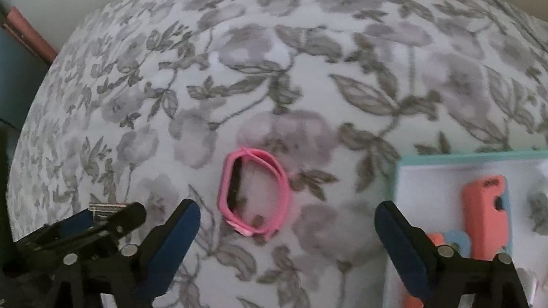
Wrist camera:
Side to side, the width of the cartoon-faced wristband is about 0.050 meters.
Looking at the floral blanket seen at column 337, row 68 and the cartoon-faced wristband, what sits nearer the lens is the cartoon-faced wristband.
The floral blanket seen at column 337, row 68 and the cartoon-faced wristband seen at column 231, row 173 are 0.125 meters apart.
